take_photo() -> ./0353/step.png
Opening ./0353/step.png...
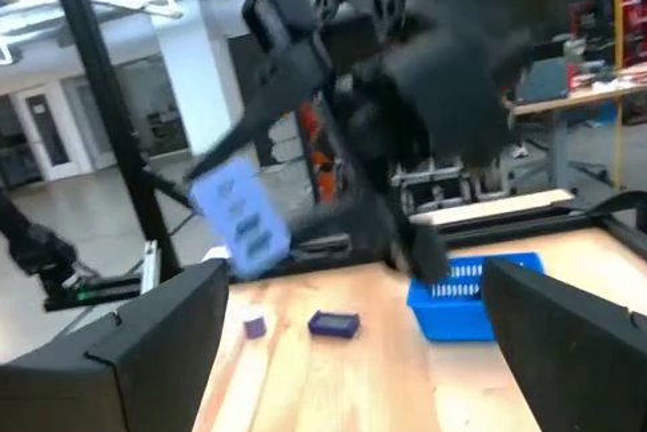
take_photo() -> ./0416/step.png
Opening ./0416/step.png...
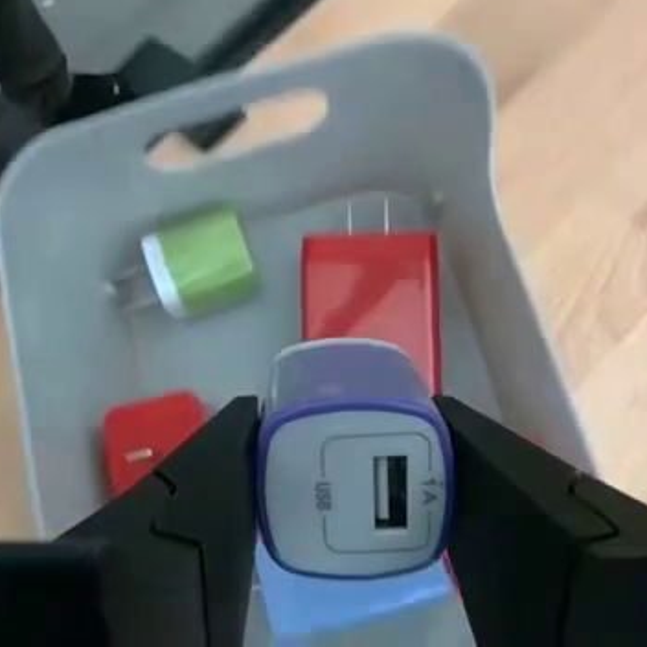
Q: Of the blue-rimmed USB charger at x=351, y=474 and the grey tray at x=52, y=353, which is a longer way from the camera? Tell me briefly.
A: The grey tray is further away.
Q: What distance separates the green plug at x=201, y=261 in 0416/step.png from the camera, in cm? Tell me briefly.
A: Roughly 20.8 cm from the viewpoint.
